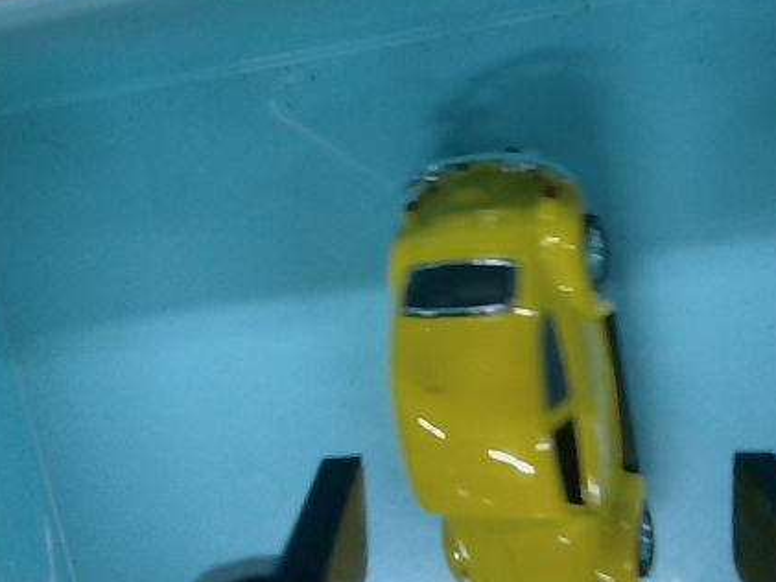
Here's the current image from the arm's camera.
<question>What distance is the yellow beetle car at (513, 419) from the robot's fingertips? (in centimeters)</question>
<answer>I'd put it at 1.7 centimeters.</answer>
